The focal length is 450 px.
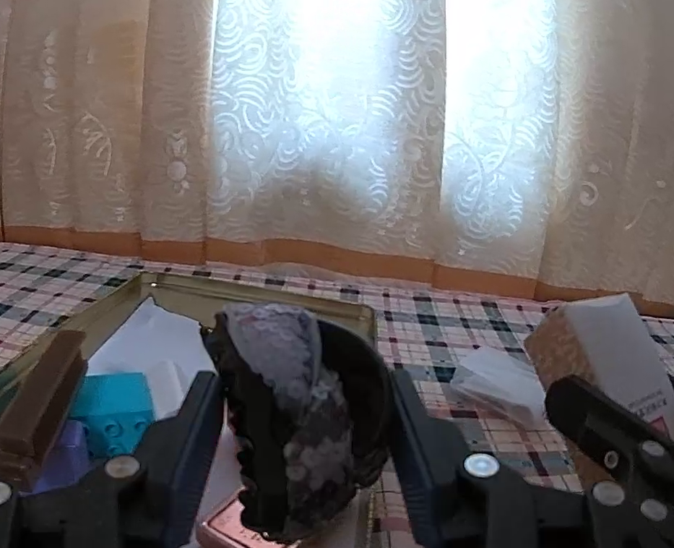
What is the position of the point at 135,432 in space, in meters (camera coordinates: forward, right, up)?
(0.204, -0.104, -0.084)

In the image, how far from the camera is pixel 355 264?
0.537 m

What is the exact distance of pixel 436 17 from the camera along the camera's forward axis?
40.8cm

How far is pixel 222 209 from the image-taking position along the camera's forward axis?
49.2cm

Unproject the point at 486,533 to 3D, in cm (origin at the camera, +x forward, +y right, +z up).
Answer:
(6.0, 2.5, -4.2)

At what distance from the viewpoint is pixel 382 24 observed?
1.391ft

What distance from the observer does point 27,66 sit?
16.26 inches

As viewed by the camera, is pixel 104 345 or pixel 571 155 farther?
pixel 571 155

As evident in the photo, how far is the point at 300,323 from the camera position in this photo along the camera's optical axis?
0.123 meters

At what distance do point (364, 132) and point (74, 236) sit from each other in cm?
39.4

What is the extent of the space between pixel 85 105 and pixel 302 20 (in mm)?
278

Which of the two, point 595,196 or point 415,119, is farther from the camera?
point 595,196

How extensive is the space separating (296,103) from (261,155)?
75mm

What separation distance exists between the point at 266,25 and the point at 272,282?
0.289 metres

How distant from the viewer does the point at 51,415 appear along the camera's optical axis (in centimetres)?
14.7

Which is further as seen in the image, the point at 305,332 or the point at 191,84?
the point at 191,84

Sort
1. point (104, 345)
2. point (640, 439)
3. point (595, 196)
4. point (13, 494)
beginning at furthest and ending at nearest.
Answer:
point (595, 196) → point (104, 345) → point (640, 439) → point (13, 494)

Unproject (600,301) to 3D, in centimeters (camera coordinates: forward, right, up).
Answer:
(14.4, 9.9, -1.0)

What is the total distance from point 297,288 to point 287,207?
0.338ft

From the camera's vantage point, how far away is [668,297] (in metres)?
0.555

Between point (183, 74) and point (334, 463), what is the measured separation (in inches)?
17.78

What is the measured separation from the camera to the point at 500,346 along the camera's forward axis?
16.37 inches

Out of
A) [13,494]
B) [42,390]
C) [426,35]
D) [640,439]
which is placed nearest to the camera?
[13,494]
